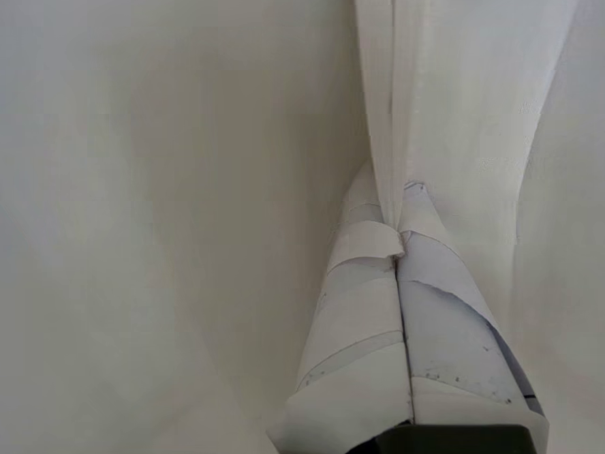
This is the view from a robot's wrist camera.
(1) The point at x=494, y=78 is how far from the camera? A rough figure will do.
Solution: 0.20 m.
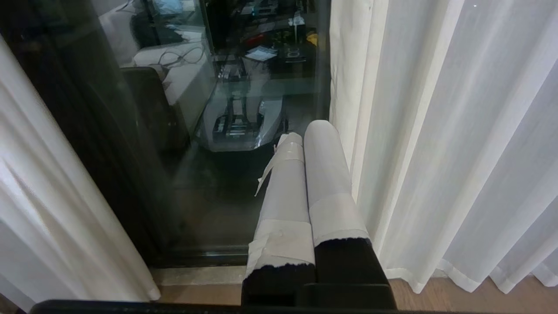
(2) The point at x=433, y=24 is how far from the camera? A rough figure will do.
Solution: 0.46 m.
